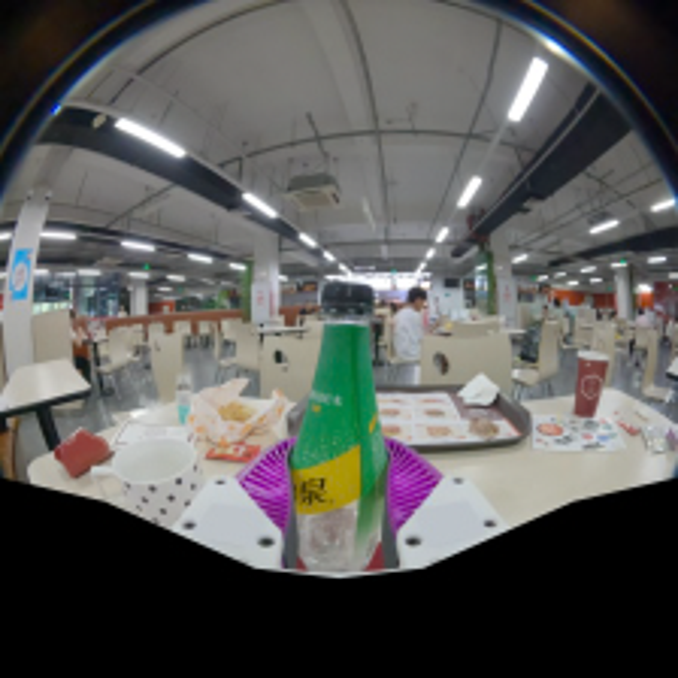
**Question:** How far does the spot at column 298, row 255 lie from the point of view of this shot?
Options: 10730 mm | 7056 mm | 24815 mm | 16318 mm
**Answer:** 7056 mm

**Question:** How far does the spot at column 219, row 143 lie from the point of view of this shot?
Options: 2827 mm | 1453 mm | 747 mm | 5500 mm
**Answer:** 2827 mm

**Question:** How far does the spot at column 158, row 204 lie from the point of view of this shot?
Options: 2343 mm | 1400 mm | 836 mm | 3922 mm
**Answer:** 3922 mm

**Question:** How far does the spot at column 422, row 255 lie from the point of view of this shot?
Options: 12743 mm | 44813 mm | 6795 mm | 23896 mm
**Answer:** 6795 mm

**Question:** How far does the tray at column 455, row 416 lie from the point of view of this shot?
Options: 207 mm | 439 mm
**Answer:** 439 mm

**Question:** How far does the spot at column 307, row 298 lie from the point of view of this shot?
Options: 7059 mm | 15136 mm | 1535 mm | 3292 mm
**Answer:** 7059 mm

